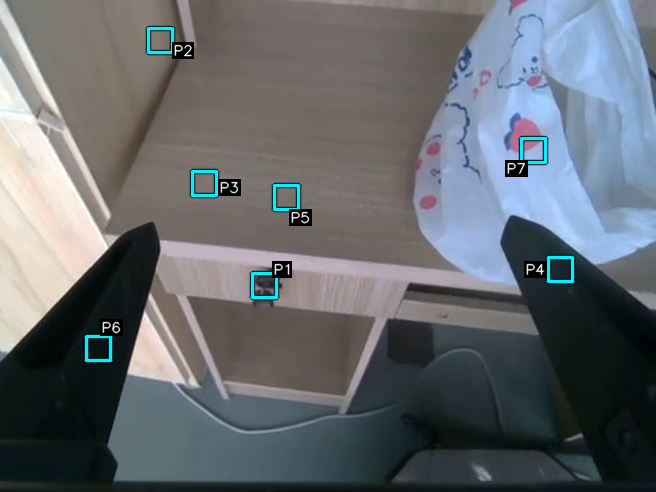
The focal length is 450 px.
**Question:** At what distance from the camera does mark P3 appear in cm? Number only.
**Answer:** 48.6

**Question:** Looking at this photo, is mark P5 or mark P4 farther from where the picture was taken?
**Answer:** mark P5

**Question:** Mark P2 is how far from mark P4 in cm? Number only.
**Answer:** 58.2

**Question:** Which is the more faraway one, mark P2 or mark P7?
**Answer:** mark P2

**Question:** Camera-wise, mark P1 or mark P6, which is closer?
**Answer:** mark P6

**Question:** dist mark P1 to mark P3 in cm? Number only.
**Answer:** 12.8

